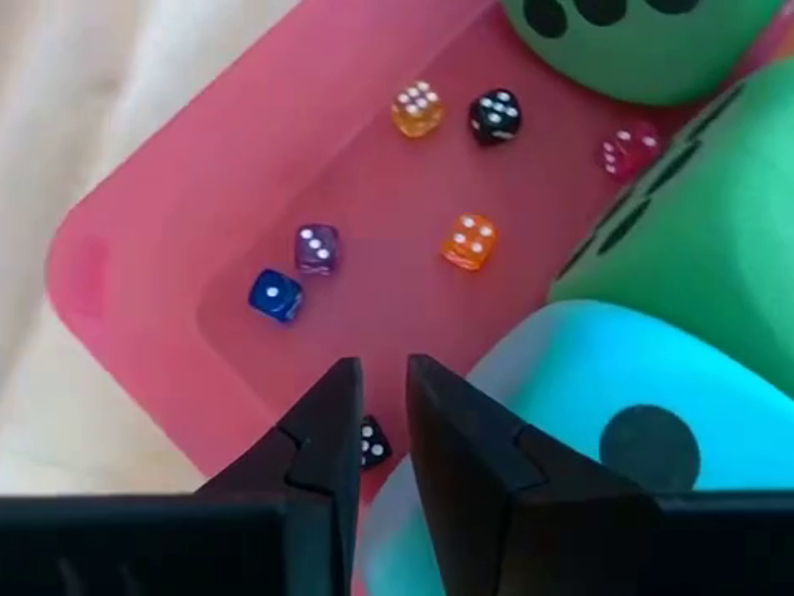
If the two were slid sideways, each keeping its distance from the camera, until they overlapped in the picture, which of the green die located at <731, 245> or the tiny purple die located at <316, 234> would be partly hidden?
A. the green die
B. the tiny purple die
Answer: B
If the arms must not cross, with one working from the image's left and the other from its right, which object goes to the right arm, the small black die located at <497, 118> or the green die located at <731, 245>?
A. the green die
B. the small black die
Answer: A
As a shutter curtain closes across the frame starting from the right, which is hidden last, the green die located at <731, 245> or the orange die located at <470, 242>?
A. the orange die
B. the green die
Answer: A
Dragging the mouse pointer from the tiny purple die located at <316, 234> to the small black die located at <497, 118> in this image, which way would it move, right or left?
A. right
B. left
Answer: A
